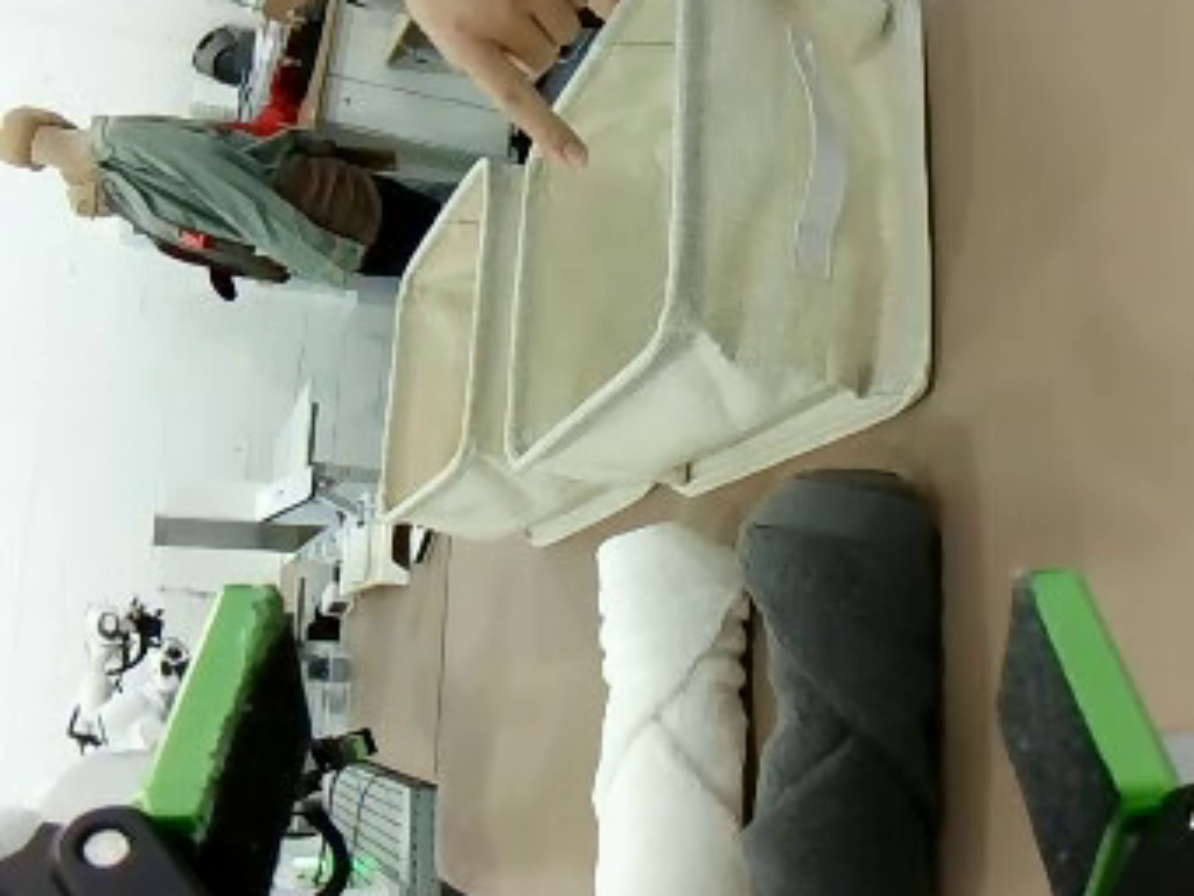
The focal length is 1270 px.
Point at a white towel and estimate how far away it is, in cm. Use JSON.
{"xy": [677, 726], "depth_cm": 61.9}
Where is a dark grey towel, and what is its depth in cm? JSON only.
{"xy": [838, 551], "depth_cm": 50.9}
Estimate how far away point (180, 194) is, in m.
2.538
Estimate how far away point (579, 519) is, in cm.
92.5
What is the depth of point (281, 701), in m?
0.126
